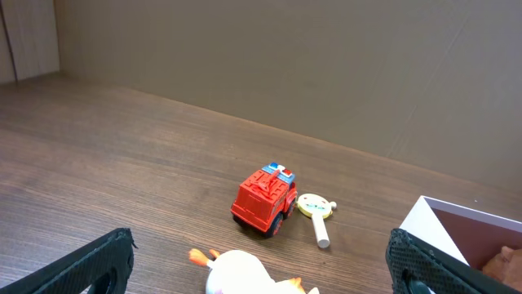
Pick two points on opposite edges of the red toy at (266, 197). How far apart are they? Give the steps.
True size ≈ 8.4 cm
Edge pixels: (253, 226), (281, 166)
Size in pixels = sqrt((281 - 253)^2 + (226 - 166)^2) = 66 px
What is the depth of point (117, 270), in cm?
8.5
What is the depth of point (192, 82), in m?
0.606
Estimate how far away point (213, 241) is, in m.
0.306
